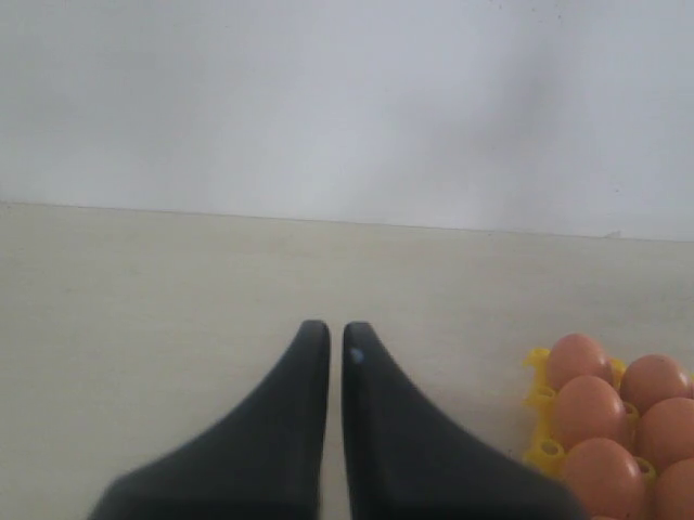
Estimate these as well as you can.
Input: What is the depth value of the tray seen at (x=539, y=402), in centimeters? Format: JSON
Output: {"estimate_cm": 32.5}
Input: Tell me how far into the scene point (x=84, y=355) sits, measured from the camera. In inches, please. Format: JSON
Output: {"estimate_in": 15.7}
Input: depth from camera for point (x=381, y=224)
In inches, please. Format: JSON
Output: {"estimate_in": 25.0}
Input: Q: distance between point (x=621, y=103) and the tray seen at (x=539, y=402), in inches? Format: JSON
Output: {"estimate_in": 14.8}
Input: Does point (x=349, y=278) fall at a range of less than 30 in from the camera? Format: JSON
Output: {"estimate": true}
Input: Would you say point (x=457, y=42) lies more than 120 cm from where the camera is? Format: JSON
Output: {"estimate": false}
